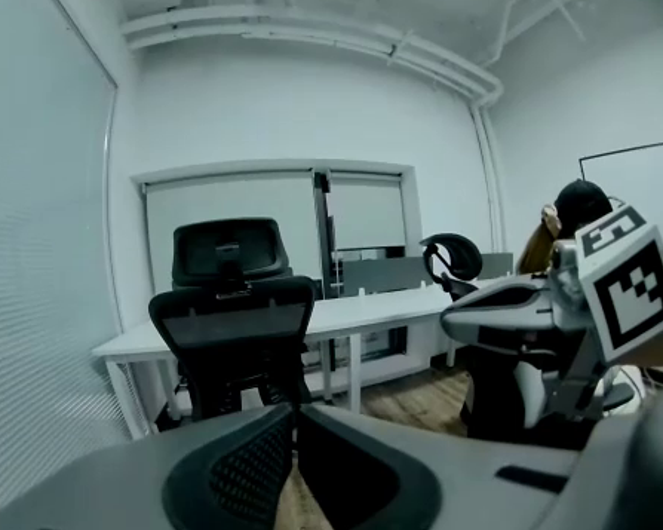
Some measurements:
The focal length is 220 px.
**Would you say the chair at column 233, row 331 lies more than 100 cm from where the camera is?**
No.

**In terms of distance from the camera, does the surface at column 147, row 394 exceed the surface at column 255, row 101?**
No.

**i need the depth for the surface at column 278, row 204**
173 cm.

**how far apart the surface at column 278, row 204 and the chair at column 233, row 331**
130 cm.

**distance camera the surface at column 187, row 162**
135 cm.

**From where this photo was taken, how far away is the surface at column 405, row 389?**
166 cm.

